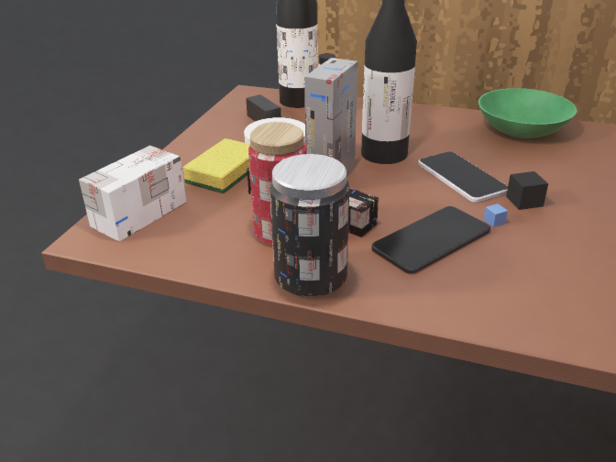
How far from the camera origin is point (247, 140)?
104.0 centimetres

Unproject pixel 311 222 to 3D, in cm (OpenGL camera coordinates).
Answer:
(0.3, 0.9, -66.4)

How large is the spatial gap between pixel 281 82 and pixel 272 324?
692 mm

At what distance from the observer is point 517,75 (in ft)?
4.770

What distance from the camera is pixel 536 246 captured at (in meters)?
0.808

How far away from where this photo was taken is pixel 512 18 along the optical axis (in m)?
1.393

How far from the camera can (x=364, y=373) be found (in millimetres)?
1489

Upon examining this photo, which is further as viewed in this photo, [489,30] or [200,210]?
[489,30]

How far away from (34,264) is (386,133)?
1329 mm

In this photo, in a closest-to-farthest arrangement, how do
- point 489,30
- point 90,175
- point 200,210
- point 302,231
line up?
point 302,231 → point 90,175 → point 200,210 → point 489,30

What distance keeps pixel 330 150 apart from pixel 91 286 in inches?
44.74

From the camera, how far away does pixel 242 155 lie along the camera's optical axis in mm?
973

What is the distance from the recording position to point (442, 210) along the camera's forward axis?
2.848ft

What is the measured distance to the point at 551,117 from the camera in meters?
1.111

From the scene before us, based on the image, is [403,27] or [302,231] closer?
[302,231]

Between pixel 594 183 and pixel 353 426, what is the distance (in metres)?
0.726

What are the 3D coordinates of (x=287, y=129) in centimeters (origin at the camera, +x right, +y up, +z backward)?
(-2.5, 12.4, -76.7)
